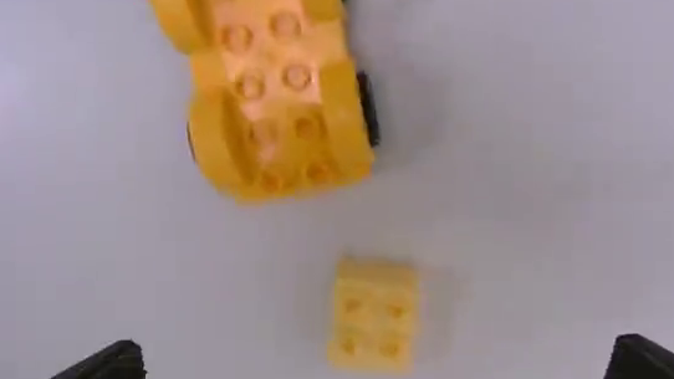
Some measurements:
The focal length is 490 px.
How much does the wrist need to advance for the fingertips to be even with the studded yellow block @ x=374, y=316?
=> 2.9 inches
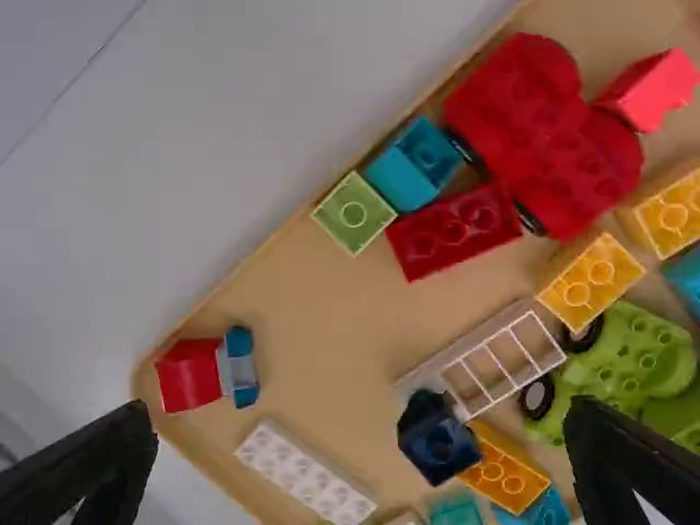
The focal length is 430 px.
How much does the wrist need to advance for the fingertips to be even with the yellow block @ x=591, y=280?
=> 5.0 inches
